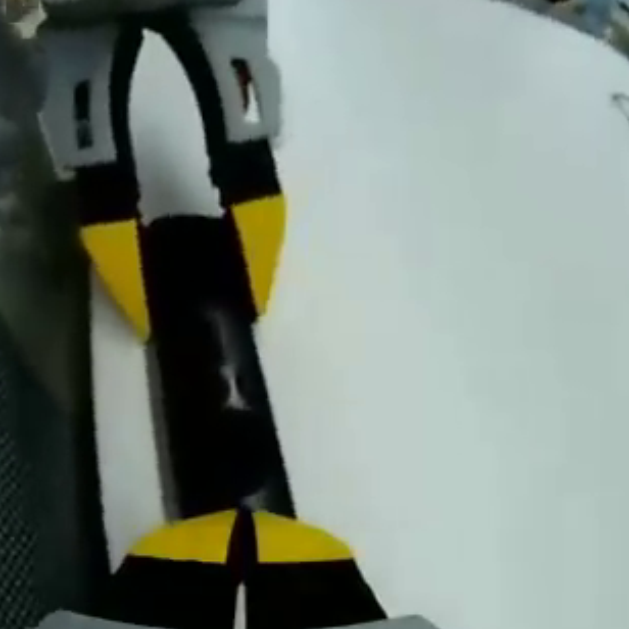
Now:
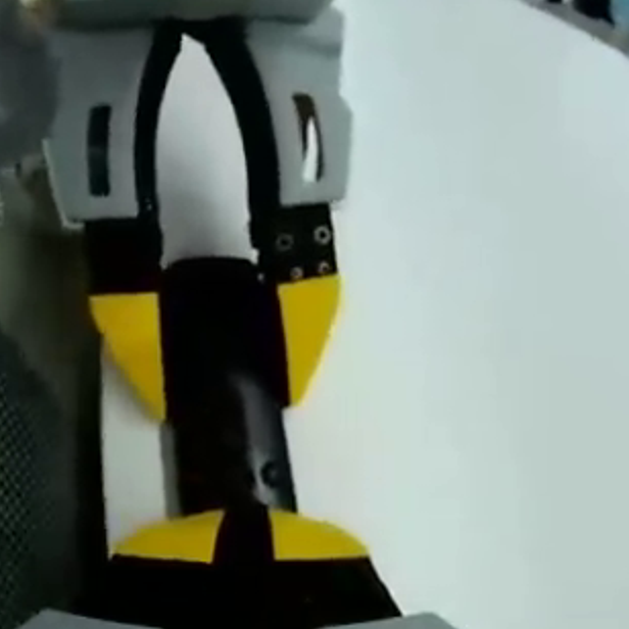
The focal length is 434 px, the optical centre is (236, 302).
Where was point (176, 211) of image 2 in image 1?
[149, 174]
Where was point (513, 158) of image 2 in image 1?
[460, 118]
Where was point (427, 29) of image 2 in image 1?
[379, 21]
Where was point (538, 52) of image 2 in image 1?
[490, 34]
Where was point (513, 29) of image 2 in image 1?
[466, 17]
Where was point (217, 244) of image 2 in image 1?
[185, 195]
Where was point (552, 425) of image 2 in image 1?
[516, 333]
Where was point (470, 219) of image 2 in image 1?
[417, 166]
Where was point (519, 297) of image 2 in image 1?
[469, 225]
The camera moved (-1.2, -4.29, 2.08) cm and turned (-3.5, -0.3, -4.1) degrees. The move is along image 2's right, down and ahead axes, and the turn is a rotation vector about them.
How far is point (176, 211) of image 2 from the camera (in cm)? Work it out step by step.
In image 1: (149, 174)
Lens distortion: too large to triangulate
Depth ≈ 19.6 cm
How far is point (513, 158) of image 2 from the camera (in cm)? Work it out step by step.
In image 1: (460, 118)
Lens distortion: too large to triangulate
Depth ≈ 24.7 cm
